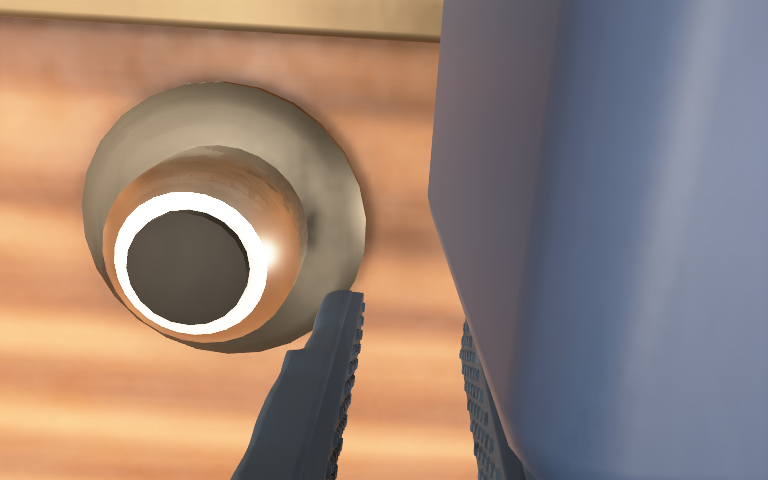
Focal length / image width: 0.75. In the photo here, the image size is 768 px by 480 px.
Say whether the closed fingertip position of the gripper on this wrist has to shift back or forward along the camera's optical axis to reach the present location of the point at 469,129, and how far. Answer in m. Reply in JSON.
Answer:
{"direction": "back", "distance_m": 0.092}

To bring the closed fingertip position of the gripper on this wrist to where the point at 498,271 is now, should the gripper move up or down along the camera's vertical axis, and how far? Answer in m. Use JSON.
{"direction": "up", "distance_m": 0.021}

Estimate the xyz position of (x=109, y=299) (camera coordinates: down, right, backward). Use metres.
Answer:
(0.023, -0.105, -0.220)

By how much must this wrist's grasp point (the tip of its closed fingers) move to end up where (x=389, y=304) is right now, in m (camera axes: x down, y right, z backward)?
(0.001, -0.006, -0.056)

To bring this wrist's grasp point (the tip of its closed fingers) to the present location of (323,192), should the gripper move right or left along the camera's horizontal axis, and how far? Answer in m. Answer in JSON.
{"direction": "left", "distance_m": 0.029}

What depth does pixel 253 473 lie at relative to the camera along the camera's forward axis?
89mm

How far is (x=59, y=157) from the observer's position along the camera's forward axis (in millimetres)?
204

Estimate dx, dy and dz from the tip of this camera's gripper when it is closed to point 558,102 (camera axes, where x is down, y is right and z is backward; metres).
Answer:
(-0.034, 0.004, 0.126)

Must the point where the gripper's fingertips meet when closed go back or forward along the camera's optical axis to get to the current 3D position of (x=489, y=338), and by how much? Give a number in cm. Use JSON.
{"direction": "back", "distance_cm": 11.0}

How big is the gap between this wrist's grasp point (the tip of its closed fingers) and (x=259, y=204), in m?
0.056

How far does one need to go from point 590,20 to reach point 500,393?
0.101ft

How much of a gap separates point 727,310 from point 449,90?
0.218ft

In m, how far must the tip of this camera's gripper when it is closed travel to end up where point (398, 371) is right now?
0.071

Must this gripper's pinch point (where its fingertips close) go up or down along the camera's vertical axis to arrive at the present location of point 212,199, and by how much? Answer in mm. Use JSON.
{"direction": "up", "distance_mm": 35}

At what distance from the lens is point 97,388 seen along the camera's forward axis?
0.232 meters

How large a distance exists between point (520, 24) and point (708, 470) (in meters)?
0.038

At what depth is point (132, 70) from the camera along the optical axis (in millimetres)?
195

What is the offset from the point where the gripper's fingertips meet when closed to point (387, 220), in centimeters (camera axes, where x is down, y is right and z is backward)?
(-3.1, -0.7, -4.6)

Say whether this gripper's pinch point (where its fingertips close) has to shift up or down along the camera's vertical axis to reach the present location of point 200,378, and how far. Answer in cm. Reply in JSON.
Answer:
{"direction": "down", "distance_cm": 3.1}

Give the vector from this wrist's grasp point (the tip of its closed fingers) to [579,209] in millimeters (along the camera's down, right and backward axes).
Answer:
(-26, 5, 127)
